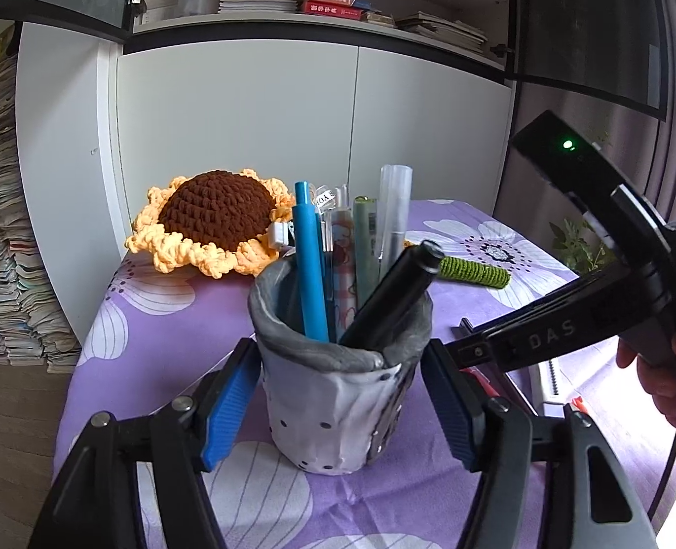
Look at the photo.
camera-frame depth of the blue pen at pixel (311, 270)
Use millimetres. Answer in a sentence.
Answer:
The camera sees the blue pen at pixel (311, 270) at a depth of 120 millimetres.
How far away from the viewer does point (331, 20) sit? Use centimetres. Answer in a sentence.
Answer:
Looking through the camera, point (331, 20) is about 48.2 centimetres away.
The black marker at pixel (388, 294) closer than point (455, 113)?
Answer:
yes
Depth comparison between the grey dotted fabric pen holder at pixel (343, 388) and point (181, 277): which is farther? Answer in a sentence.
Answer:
Of the grey dotted fabric pen holder at pixel (343, 388) and point (181, 277), the one sitting further away is point (181, 277).
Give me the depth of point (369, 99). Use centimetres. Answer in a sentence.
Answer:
The camera is separated from point (369, 99) by 59.8 centimetres.
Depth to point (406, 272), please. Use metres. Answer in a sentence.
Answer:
Point (406, 272) lies at roughly 0.082 metres from the camera.
